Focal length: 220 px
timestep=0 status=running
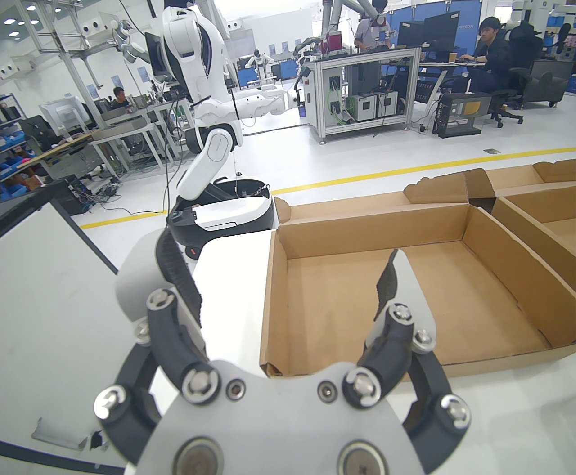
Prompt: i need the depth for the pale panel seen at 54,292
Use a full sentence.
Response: Along the camera's viewing axis, the pale panel seen at 54,292 is 36.3 cm out.

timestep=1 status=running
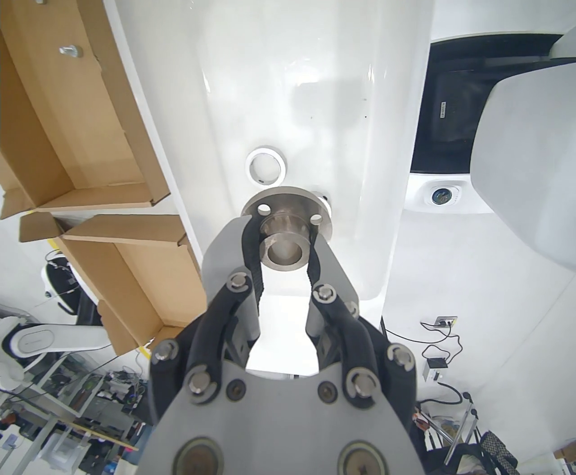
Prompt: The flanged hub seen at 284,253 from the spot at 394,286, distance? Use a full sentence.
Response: The distance separating the flanged hub seen at 284,253 and the spot at 394,286 is roughly 131.7 cm.

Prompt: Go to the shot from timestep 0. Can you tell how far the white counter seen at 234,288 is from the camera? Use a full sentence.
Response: The depth of the white counter seen at 234,288 is 36.1 cm.

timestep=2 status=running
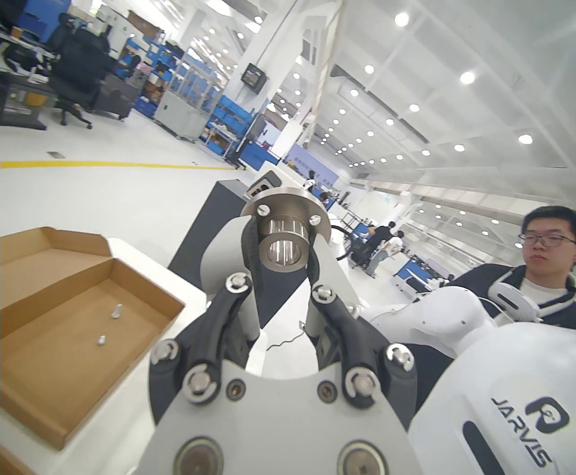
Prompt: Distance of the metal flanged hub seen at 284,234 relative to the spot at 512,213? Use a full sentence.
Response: As the crow flies, the spot at 512,213 to the metal flanged hub seen at 284,234 is 713.4 cm.

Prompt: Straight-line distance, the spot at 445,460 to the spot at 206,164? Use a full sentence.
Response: The vector from the spot at 445,460 to the spot at 206,164 has a length of 542.9 cm.

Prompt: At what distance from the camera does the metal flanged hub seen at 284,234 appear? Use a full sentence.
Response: The camera is separated from the metal flanged hub seen at 284,234 by 12.4 cm.

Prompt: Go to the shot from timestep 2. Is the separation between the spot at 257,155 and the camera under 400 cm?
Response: no

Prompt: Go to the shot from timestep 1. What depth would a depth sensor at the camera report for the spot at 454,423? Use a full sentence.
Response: Seen from the camera, the spot at 454,423 lies at a depth of 206.5 cm.

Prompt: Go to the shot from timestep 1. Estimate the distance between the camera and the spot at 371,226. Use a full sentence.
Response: The spot at 371,226 has a depth from the camera of 28.2 cm.

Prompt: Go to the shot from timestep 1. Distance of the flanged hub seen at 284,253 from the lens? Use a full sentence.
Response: Measured from the camera, the flanged hub seen at 284,253 is 12.7 cm away.

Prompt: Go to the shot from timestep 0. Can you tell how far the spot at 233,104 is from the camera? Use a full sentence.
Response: Seen from the camera, the spot at 233,104 lies at a depth of 94.3 cm.

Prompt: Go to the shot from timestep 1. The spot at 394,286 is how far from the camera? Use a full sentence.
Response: Measured from the camera, the spot at 394,286 is 123.7 cm away.

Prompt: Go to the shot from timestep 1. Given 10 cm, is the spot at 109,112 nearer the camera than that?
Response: no

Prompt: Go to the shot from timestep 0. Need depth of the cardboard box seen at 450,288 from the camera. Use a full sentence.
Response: The z-distance from the camera to the cardboard box seen at 450,288 is 28.7 cm.

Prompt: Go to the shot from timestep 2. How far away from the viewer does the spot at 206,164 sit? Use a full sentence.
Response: Relative to the camera, the spot at 206,164 sits at a depth of 489.8 cm.

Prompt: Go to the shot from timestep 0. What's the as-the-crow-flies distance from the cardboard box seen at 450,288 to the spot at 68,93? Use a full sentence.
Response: From the cardboard box seen at 450,288 to the spot at 68,93 it is 613.0 cm.

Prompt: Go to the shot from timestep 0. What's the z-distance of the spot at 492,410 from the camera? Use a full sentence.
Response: Along the camera's viewing axis, the spot at 492,410 is 18.2 cm out.

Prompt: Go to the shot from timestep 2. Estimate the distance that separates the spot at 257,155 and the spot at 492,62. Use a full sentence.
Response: Going straight from the spot at 257,155 to the spot at 492,62 covers 517.1 cm.

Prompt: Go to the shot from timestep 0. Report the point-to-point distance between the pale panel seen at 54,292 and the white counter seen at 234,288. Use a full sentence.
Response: Measured in 3D, the distance from the pale panel seen at 54,292 to the white counter seen at 234,288 is 33.3 cm.

